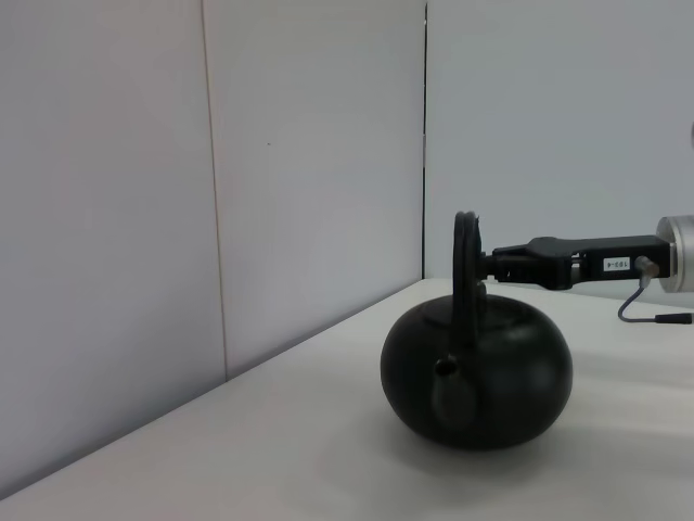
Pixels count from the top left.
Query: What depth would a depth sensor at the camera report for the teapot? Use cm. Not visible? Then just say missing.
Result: 42.2 cm
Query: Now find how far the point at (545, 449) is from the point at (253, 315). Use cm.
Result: 30.0 cm
